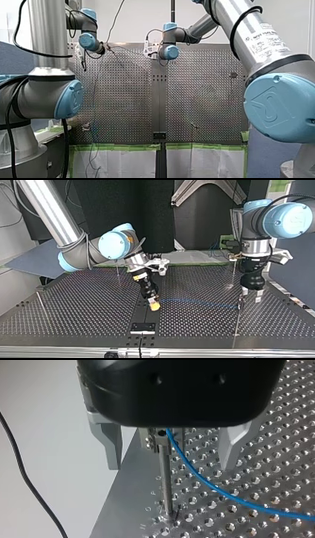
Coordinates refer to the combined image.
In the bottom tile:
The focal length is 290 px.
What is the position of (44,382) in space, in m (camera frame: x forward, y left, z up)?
(1.538, 0.609, 0.357)

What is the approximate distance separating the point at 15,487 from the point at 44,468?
139mm

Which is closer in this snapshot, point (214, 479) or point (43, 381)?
point (214, 479)

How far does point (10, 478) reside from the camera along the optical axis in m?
1.173

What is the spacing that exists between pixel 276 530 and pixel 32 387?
1.517m

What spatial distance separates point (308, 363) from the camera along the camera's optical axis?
435 millimetres

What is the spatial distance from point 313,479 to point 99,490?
842mm

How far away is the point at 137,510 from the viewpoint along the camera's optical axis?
0.301 metres

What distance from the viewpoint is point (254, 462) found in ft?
1.075

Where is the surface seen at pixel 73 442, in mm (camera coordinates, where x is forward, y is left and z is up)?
(1221, 362, 28)

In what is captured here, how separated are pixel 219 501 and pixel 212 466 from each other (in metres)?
0.047

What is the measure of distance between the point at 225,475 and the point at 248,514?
0.049 m

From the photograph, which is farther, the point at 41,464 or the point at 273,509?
the point at 41,464

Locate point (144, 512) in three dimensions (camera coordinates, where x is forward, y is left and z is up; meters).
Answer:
(0.298, 0.013, -0.067)

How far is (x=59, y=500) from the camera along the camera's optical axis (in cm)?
104.9

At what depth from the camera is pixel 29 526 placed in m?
1.032

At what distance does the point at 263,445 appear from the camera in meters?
0.342

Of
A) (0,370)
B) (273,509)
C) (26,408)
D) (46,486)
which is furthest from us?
(0,370)

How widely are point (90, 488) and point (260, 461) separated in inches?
32.71

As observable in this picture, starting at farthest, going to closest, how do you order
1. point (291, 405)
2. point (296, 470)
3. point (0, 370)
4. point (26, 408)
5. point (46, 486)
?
point (0, 370)
point (26, 408)
point (46, 486)
point (291, 405)
point (296, 470)

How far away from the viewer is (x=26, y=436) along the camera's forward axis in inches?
49.91

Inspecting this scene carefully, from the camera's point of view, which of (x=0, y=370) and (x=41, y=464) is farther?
(x=0, y=370)

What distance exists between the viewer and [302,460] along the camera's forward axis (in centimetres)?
32.5
